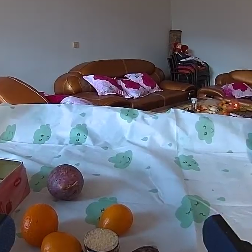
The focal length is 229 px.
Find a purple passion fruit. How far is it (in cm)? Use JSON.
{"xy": [65, 182], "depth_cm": 29.3}
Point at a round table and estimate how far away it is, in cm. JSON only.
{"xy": [179, 155], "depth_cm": 44.2}
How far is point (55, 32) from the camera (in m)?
2.643
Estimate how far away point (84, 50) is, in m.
3.045
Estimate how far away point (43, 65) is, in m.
2.665
